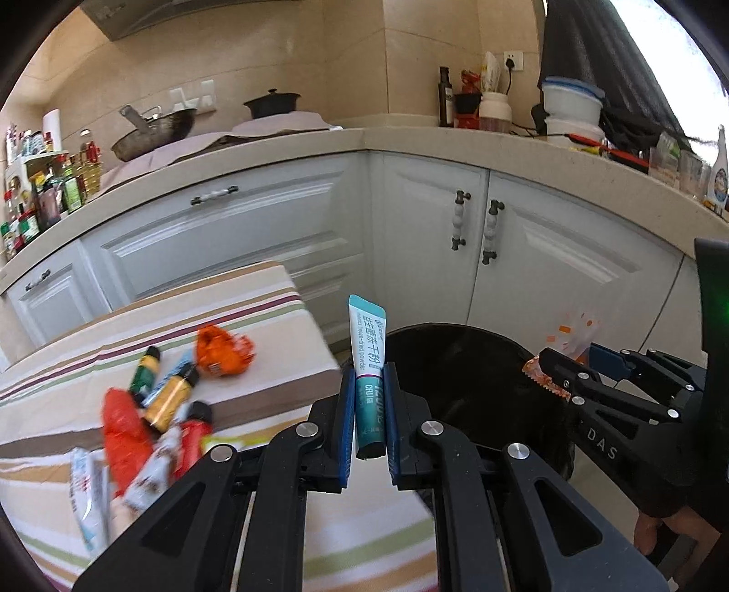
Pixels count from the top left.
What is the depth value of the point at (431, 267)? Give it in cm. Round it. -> 64 centimeters
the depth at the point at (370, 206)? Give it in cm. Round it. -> 79 centimeters
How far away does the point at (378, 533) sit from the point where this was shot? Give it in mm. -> 118 millimeters
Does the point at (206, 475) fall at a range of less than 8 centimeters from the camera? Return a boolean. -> true
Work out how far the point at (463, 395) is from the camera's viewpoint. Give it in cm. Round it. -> 38 centimeters
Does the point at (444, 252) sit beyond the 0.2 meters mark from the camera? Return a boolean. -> true
